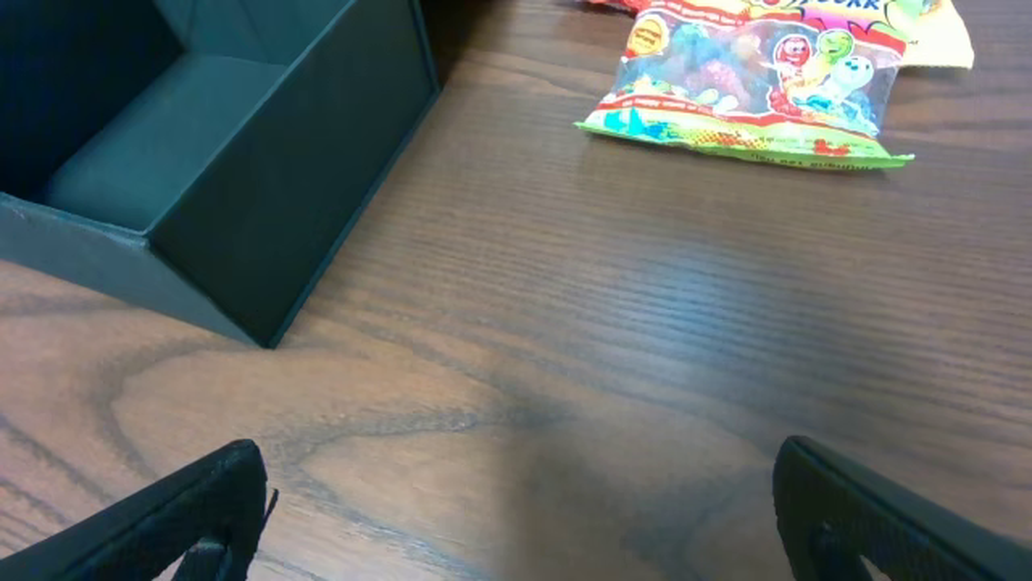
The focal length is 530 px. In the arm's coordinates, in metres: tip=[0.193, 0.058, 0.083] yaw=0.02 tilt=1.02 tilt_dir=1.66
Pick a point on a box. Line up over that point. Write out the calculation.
Box: at (210, 118)
Where the gripper would land: (542, 552)
Offset right in the picture ~ -0.189 m
Offset up in the picture ~ 0.228 m
Picture right, in the arm's axes = (cos(yaw), sin(yaw)) = (cos(0.02), sin(0.02)) = (1.000, 0.020)
Picture up, in the arm's axes = (-sin(yaw), cos(yaw)) = (-0.020, 1.000)
Move = offset right * picture right + offset up * picture up = -0.189 * (1.000, 0.020) + 0.228 * (-0.020, 1.000) = (-0.194, 0.224) m
Goal = tip + move = (0.193, 0.058) + (-0.194, 0.224) = (-0.001, 0.282) m
Distance to move = sqrt((-0.194)**2 + 0.224**2) = 0.296 m
Lined up already (within 0.02 m)? 0.296 >= 0.02, so no
